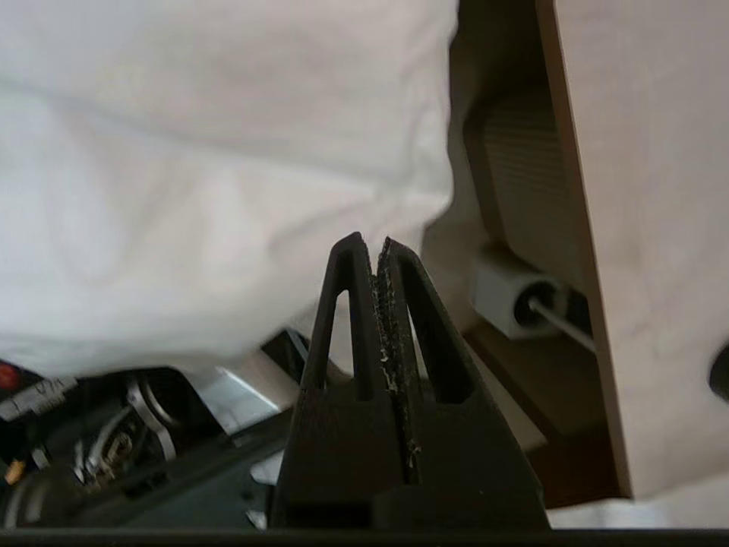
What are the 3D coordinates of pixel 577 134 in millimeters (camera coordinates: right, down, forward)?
(122, -80, 285)

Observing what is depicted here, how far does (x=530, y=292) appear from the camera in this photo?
0.897 meters

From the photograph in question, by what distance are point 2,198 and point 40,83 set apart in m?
0.058

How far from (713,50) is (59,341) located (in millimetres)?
386

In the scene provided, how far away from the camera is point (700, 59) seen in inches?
11.21

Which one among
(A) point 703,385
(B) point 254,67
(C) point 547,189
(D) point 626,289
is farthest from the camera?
(C) point 547,189

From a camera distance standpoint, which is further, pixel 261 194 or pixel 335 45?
pixel 261 194

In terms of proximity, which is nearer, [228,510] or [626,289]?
[228,510]

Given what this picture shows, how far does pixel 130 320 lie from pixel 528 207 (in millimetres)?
639

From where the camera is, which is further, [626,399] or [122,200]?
[626,399]

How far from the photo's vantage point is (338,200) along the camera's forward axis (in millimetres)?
244

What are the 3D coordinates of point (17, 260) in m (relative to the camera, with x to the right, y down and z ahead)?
(-0.148, -0.005, 0.200)

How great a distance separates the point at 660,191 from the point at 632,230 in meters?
0.028

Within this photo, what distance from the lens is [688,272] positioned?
13.07 inches

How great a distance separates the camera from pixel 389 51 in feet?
0.613

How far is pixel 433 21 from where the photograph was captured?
19.3 centimetres

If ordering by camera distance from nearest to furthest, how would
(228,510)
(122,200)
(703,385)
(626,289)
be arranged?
(122,200), (228,510), (626,289), (703,385)

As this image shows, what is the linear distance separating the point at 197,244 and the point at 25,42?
10.0cm

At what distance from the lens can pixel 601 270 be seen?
1.037 ft

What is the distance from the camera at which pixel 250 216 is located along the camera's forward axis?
223 millimetres

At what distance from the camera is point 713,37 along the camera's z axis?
0.926 feet

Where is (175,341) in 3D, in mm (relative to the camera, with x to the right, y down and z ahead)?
(-103, 37, 261)

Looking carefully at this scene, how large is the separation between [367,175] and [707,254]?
9.59 inches
